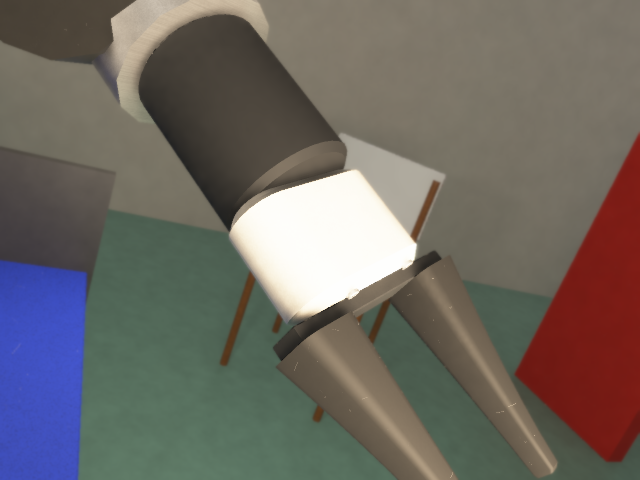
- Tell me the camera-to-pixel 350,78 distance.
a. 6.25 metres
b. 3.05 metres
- b
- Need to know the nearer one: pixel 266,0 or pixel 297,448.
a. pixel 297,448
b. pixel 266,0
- a
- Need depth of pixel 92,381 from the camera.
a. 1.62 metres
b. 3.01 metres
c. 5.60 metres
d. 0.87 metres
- a
